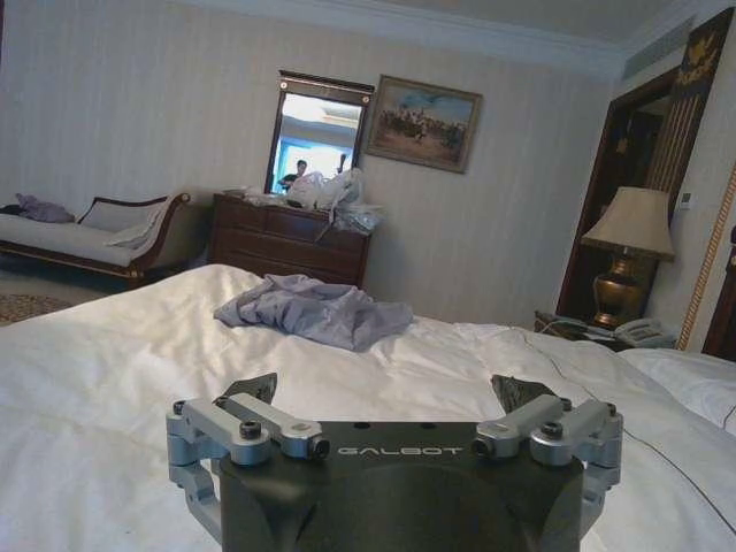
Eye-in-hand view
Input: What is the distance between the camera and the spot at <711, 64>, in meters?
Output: The spot at <711, 64> sits about 2.26 meters away.
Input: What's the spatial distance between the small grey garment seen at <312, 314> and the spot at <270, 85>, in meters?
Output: Around 2.95 meters, point to point.
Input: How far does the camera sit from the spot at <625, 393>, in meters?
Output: Depth: 1.03 meters.
